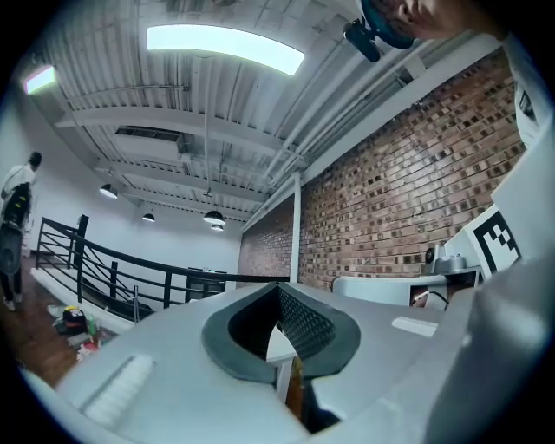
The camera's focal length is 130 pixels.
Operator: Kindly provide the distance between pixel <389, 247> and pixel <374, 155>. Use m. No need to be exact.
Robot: 0.83 metres
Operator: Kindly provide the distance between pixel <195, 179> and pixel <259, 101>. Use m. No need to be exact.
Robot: 2.59 metres
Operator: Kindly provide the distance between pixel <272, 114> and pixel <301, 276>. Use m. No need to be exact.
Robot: 2.28 metres
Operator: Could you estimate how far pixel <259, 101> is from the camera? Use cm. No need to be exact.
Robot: 135 centimetres
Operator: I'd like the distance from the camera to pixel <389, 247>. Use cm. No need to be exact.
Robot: 78 centimetres
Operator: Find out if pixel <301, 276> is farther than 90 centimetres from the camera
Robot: Yep
